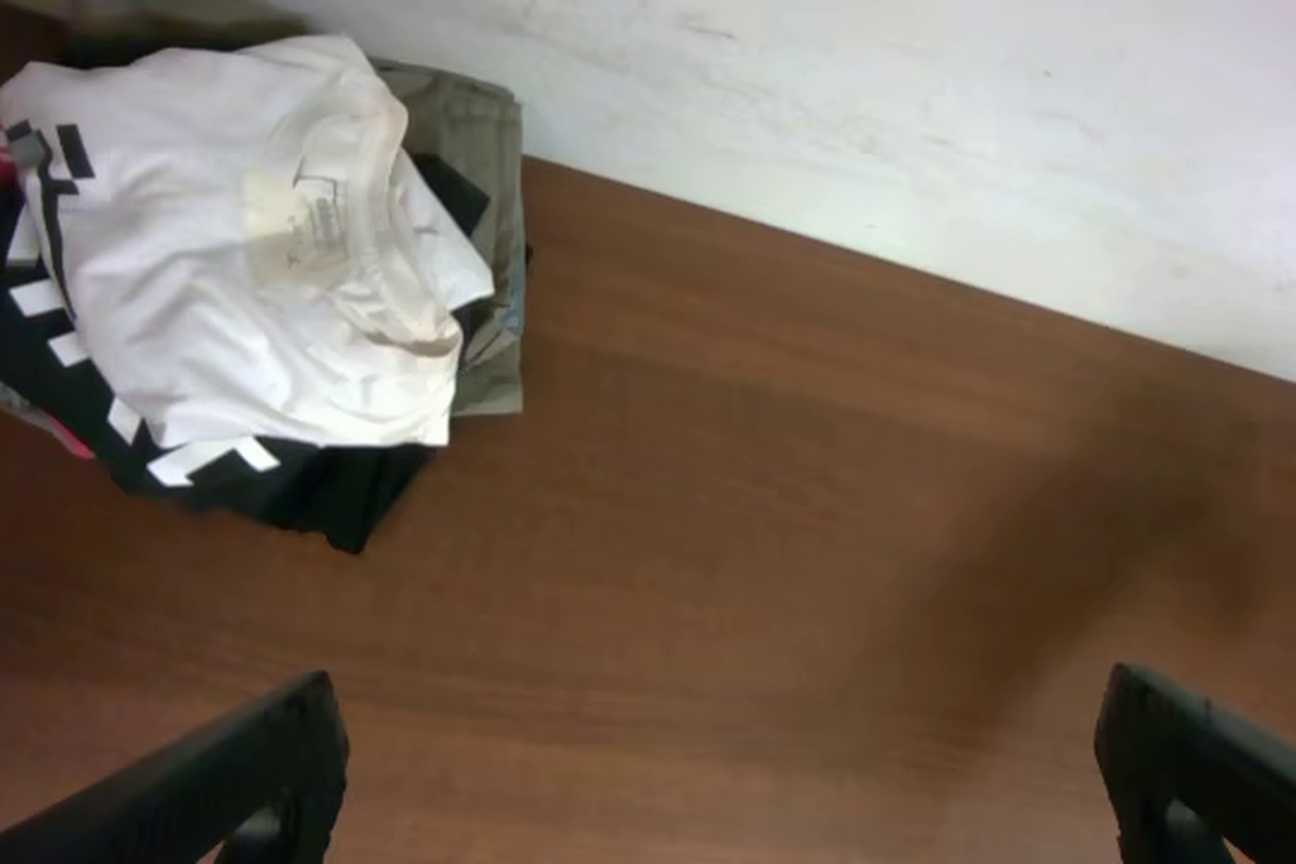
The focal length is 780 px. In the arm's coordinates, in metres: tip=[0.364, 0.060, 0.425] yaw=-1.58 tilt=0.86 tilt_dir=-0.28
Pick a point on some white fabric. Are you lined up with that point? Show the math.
White fabric: pixel (274, 265)
Spot straight below the gripper: (515, 722)
Error right in the picture ≈ -0.157 m
Error up in the picture ≈ 0.229 m
Picture right, in the arm's axes = (cos(yaw), sin(yaw)) = (cos(-1.58), sin(-1.58)) = (-0.009, -1.000)
Picture up, in the arm's axes = (-sin(yaw), cos(yaw)) = (1.000, -0.009)
Move = error right × picture right + error up × picture up = -0.157 × (-0.009, -1.000) + 0.229 × (1.000, -0.009) = (0.230, 0.155) m
New position = tip + move = (0.364, 0.060) + (0.230, 0.155) = (0.594, 0.215) m
Distance to move = √(0.230² + 0.155²) = 0.277 m
Lined up (within 0.02 m)? 0.277 ≥ 0.02, so no
